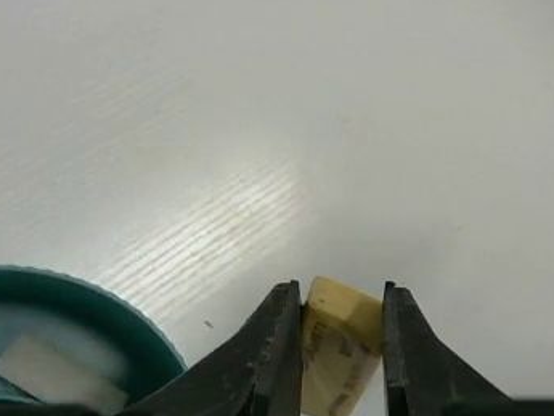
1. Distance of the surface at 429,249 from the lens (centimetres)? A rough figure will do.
The surface at 429,249 sits about 41 cm away.
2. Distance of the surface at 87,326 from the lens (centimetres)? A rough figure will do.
The surface at 87,326 sits about 28 cm away.
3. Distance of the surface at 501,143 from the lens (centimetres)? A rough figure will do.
The surface at 501,143 sits about 45 cm away.
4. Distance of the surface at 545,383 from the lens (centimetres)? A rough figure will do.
The surface at 545,383 sits about 41 cm away.
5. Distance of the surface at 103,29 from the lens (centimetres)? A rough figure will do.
The surface at 103,29 sits about 37 cm away.
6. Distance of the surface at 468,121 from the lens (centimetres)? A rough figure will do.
The surface at 468,121 sits about 45 cm away.
